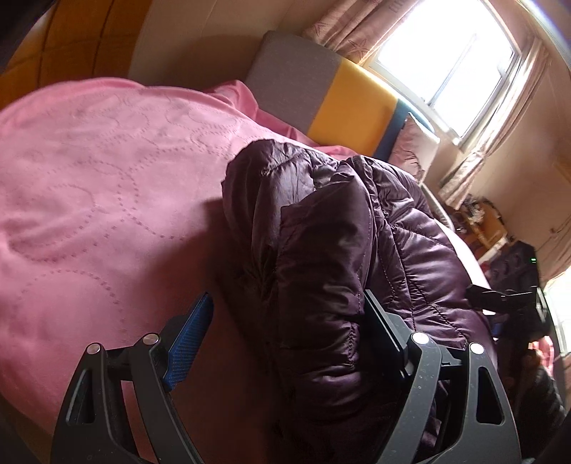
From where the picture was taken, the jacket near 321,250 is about 11.1 centimeters away.
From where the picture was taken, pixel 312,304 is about 10.2 centimeters away.
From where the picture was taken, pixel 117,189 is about 18.6 centimeters away.
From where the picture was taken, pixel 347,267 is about 10.7 centimeters away.
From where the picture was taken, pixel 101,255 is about 13.6 centimeters away.
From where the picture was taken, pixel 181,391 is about 11.0 centimeters away.
